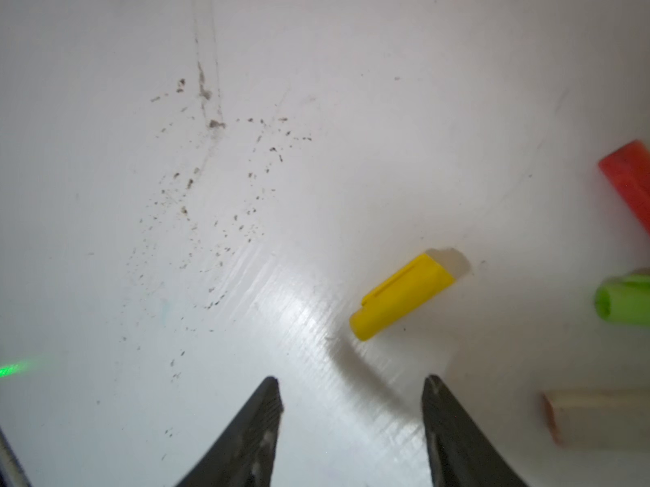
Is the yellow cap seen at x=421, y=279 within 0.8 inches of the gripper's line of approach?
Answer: No.
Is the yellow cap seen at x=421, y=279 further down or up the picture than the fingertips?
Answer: Up.
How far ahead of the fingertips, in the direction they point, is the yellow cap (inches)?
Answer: 0.8
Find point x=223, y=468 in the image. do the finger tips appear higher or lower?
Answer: Higher.
